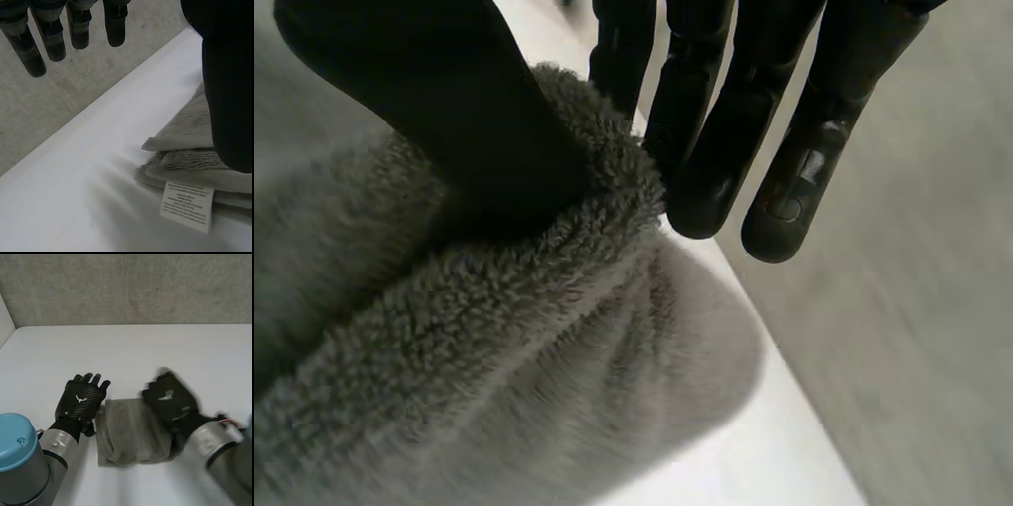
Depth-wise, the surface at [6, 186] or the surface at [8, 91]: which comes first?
It's the surface at [6, 186].
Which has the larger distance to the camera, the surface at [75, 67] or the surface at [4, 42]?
The surface at [75, 67] lies farther out.
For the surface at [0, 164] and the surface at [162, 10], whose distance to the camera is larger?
The surface at [162, 10], I'd say.
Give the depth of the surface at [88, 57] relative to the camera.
The depth is 73.0 cm.
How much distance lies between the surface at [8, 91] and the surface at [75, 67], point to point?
Close to 21.9 cm.
